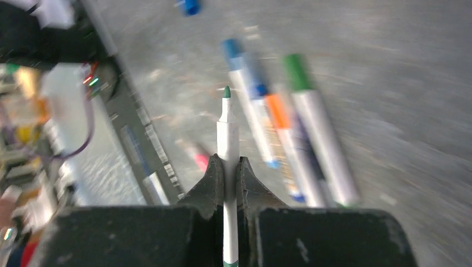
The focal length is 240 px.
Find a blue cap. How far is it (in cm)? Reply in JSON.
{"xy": [231, 47], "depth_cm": 21.6}
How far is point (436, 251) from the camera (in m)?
0.149
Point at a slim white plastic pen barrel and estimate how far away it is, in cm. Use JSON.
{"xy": [305, 95], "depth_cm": 17.8}
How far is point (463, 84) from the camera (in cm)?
12.7
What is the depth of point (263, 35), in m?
0.201
